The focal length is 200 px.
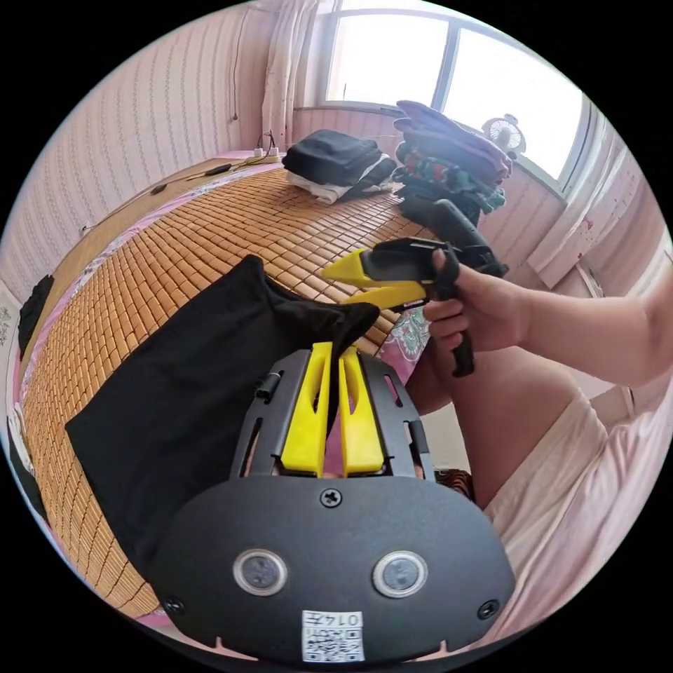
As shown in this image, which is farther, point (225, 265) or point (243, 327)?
point (225, 265)

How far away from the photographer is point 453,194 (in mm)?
381

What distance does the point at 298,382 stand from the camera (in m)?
0.090

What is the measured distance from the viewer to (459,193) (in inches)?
14.60

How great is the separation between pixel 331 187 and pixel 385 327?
0.452 metres

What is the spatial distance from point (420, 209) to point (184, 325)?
0.599 m

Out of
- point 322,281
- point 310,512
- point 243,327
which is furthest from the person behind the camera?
point 322,281

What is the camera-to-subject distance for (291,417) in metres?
0.074

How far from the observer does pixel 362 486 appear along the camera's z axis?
4.8cm

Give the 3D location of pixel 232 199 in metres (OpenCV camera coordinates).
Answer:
(-0.334, -0.456, 0.474)

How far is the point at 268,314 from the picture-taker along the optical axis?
0.262 meters

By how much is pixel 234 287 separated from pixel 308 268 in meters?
0.126

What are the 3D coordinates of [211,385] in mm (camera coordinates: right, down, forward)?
(-150, 50, 203)

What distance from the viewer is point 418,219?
0.450 metres

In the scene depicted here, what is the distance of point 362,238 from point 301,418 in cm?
40.3

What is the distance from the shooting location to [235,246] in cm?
34.2

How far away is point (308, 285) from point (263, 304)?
0.249 ft

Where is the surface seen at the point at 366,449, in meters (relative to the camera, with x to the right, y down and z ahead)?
(0.010, 0.038, 0.064)

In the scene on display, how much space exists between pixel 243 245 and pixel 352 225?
0.245m

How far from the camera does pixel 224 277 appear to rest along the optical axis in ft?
0.948

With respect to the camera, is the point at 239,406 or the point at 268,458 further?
the point at 239,406

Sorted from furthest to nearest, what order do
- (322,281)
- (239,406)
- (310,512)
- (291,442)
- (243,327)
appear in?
1. (322,281)
2. (243,327)
3. (239,406)
4. (291,442)
5. (310,512)

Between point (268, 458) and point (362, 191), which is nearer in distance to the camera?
point (268, 458)
